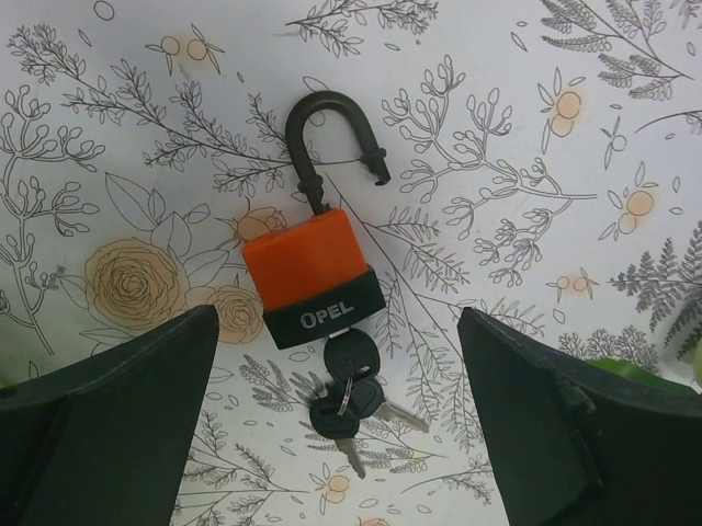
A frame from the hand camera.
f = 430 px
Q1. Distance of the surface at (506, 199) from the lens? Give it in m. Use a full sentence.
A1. The distance from the camera to the surface at (506, 199) is 0.181 metres.

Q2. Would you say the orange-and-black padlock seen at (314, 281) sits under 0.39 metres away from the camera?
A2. yes

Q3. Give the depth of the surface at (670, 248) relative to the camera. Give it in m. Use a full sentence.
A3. The surface at (670, 248) lies at roughly 0.198 metres from the camera.

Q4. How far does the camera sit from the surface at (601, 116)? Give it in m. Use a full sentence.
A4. The camera is separated from the surface at (601, 116) by 0.176 metres.

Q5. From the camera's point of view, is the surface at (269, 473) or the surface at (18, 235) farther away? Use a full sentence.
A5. In terms of distance to the camera, between the surface at (18, 235) and the surface at (269, 473) the larger belongs to the surface at (269, 473).

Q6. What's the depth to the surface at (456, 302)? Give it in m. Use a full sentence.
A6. The depth of the surface at (456, 302) is 0.193 metres.

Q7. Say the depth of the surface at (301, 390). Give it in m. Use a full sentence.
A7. The distance from the camera to the surface at (301, 390) is 0.196 metres.

